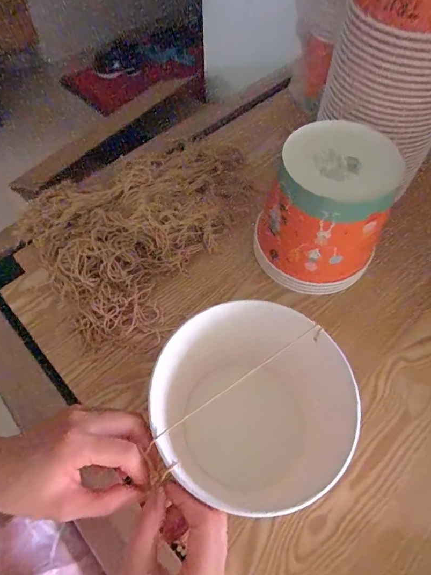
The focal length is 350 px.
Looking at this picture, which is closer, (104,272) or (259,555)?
(259,555)

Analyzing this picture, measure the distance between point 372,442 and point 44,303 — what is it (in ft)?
1.41

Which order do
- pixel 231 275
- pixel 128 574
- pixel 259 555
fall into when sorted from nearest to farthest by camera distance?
pixel 128 574 < pixel 259 555 < pixel 231 275

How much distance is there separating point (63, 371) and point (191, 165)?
1.138 ft

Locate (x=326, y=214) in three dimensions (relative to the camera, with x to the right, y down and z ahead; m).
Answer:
(0.114, -0.075, 0.363)

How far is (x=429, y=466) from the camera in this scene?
0.37 meters

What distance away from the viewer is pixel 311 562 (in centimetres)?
33.3

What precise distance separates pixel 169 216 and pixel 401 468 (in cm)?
39.7

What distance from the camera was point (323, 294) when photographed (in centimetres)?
46.6

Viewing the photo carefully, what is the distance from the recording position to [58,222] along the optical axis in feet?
1.60

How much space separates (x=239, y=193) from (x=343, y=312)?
0.24 meters

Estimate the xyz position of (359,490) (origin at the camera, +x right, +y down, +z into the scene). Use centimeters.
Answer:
(14.8, 20.8, 36.2)

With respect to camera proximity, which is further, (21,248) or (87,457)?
(21,248)

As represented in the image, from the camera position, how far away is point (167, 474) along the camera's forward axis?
0.25 meters

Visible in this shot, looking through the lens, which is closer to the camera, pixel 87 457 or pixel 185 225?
pixel 87 457

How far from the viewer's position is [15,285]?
0.49 metres

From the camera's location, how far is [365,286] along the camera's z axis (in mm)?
473

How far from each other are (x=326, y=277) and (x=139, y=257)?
9.66 inches

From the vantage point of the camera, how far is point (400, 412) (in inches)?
15.73

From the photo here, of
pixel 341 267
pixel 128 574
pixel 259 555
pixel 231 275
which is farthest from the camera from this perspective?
pixel 231 275

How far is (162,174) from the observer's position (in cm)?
51.8

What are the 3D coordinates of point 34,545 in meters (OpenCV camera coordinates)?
(-0.169, 0.239, 0.328)

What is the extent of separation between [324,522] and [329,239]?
28.8cm
